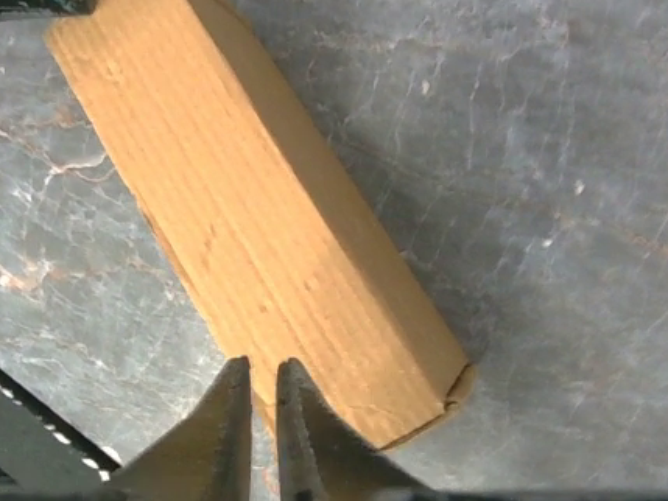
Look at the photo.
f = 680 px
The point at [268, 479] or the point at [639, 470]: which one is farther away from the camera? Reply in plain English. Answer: As for the point at [268, 479] and the point at [639, 470], the farther away is the point at [639, 470].
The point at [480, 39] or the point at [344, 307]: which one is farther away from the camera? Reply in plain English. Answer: As for the point at [480, 39] and the point at [344, 307], the farther away is the point at [480, 39].
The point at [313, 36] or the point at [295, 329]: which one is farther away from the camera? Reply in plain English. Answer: As for the point at [313, 36] and the point at [295, 329], the farther away is the point at [313, 36].
